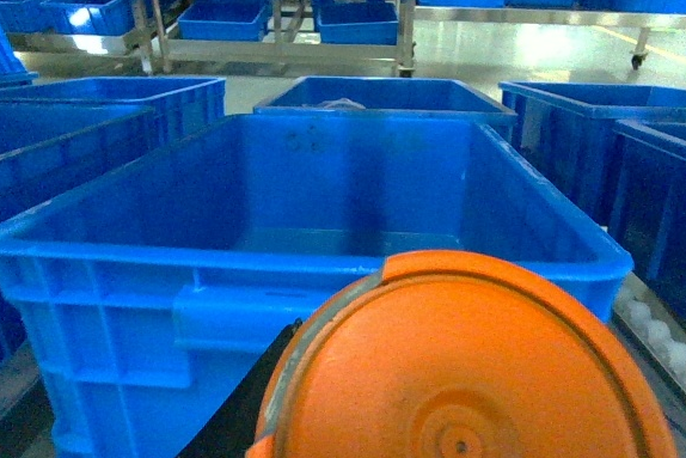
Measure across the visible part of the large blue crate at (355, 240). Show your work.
Actual span ≈ 34.1 cm
Edges: (38, 355), (538, 175)
Span in the image = √((538 − 38)² + (355 − 175)²) = 531 px
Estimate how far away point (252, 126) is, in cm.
61.1
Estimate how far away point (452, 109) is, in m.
1.002
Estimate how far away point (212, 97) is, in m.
0.971
